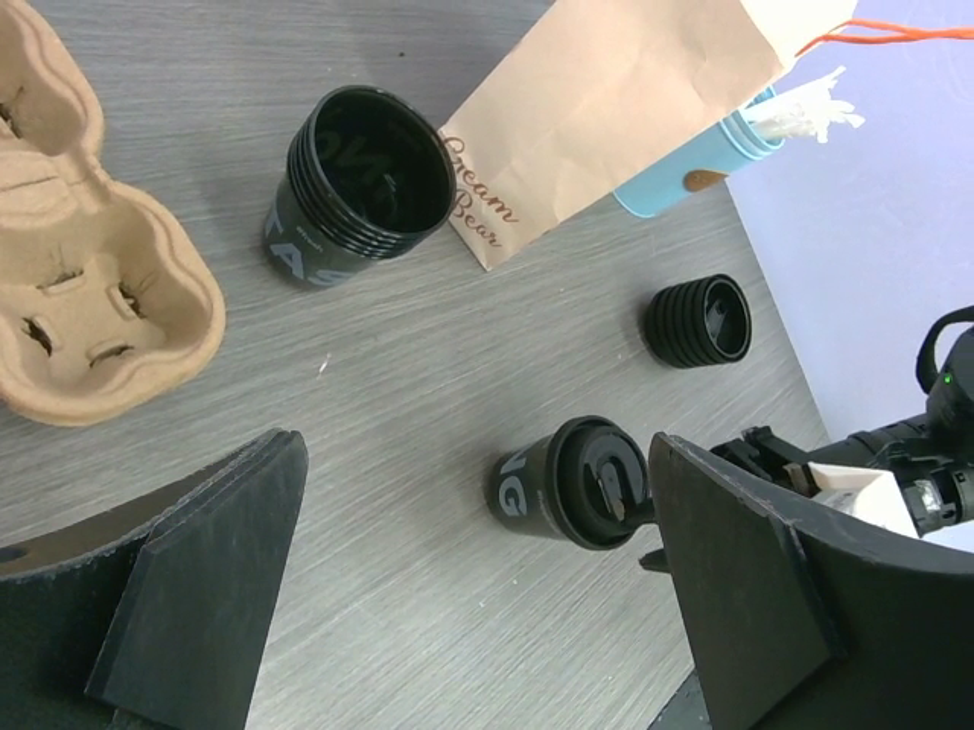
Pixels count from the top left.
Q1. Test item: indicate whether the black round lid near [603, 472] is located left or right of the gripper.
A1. right

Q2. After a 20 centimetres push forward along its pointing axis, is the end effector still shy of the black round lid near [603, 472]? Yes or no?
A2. no

